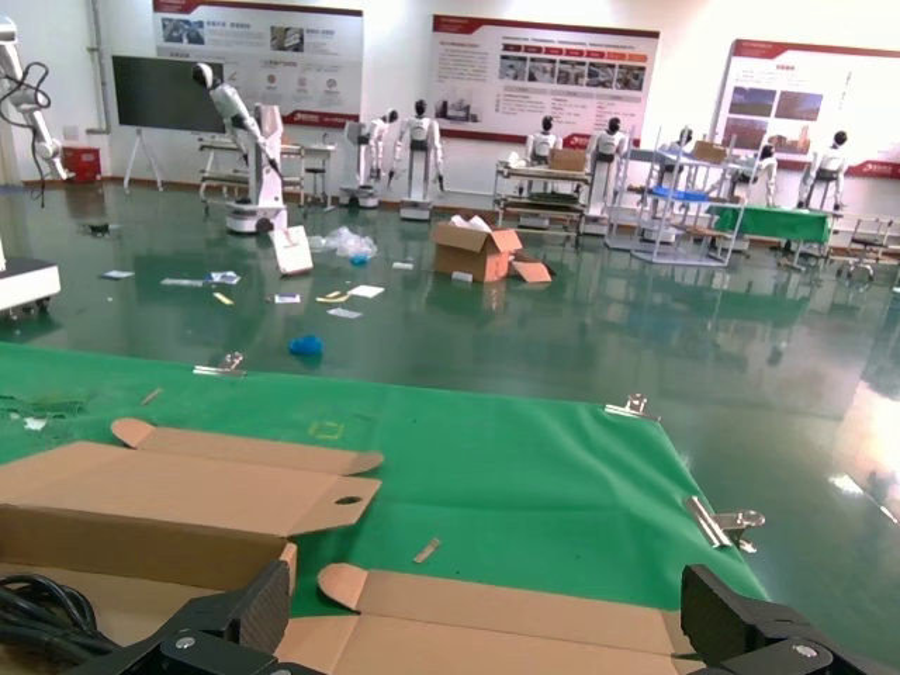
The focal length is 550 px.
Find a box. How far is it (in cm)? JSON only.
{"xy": [480, 253], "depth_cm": 430.8}
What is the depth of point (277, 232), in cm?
412.2
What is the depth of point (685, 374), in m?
3.01
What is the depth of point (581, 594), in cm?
45.2
